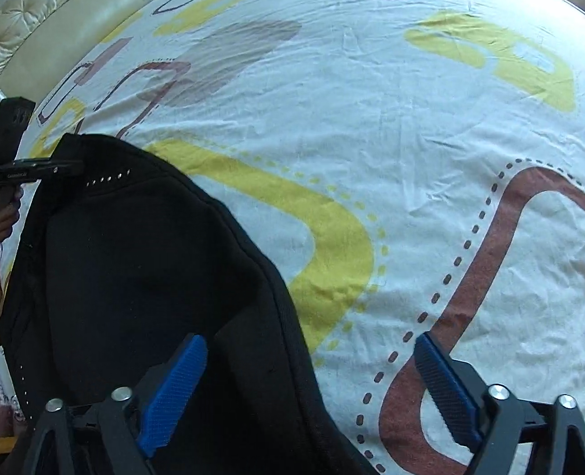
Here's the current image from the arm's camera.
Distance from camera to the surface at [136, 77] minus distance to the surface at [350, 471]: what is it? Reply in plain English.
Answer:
Subtracting the depth of the surface at [350, 471] from that of the surface at [136, 77] gives 24.5 cm.
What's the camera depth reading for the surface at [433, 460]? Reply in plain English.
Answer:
The distance between the camera and the surface at [433, 460] comes out to 9.1 cm.
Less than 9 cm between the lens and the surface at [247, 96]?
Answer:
no
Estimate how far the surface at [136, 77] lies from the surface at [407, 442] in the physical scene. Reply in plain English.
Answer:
Going straight from the surface at [407, 442] to the surface at [136, 77] covers 50.6 cm.
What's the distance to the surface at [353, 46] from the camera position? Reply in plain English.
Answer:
The distance from the camera to the surface at [353, 46] is 21.9 cm.
